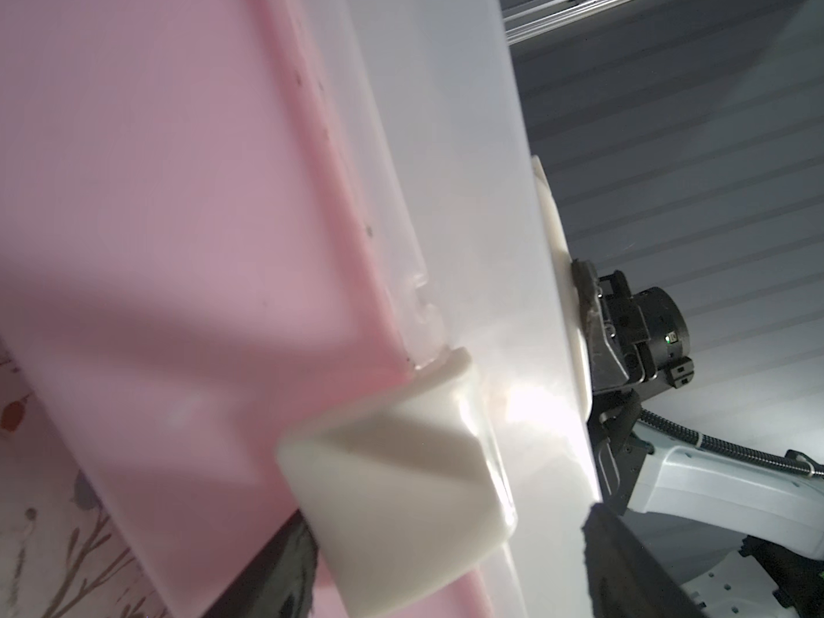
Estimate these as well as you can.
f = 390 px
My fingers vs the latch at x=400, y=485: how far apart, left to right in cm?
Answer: 1.1 left
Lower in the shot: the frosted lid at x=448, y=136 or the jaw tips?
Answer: the jaw tips
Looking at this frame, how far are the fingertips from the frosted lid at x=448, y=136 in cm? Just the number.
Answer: 8.6
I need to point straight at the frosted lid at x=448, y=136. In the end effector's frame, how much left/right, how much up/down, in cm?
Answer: 0.1 right, then 8.0 up
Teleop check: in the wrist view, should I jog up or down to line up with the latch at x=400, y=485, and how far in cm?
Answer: 1.5 up
